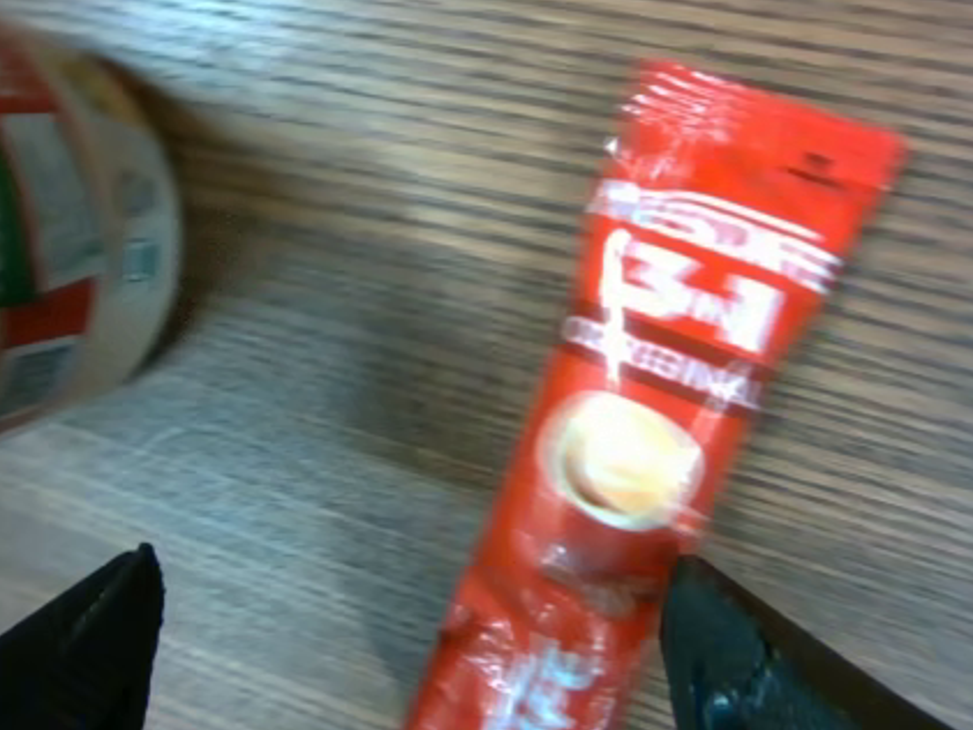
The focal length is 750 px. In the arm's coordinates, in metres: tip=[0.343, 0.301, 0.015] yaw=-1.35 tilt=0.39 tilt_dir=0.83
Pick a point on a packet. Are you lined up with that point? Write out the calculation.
Packet: at (745, 181)
Spot straight below the gripper: (450, 512)
Offset right in the picture ≈ 0.040 m
Offset up in the picture ≈ 0.051 m
Picture right, in the arm's axes = (cos(yaw), sin(yaw)) = (cos(-1.35), sin(-1.35)) = (0.219, -0.976)
Picture up, in the arm's axes = (-sin(yaw), cos(yaw)) = (0.976, 0.219)
Move = offset right * picture right + offset up * picture up = 0.040 * (0.219, -0.976) + 0.051 * (0.976, 0.219) = (0.059, -0.028) m
Target = tip + move = (0.343, 0.301) + (0.059, -0.028) = (0.402, 0.273) m
Length of the move = sqrt(0.059^2 + (-0.028)^2) = 0.065 m
Lined up (within 0.02 m)? 0.065 >= 0.02, so no
